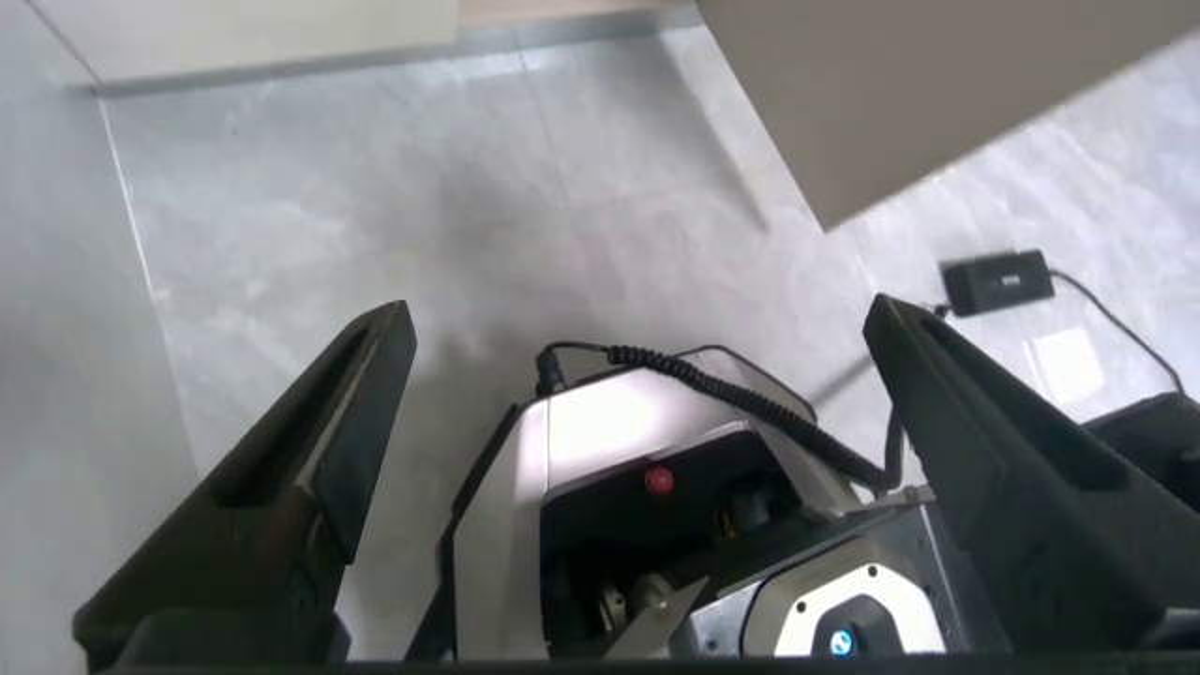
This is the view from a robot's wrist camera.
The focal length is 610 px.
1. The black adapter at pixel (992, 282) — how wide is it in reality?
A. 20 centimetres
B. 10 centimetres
B
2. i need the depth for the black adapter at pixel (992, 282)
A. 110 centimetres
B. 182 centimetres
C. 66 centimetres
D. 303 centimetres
A
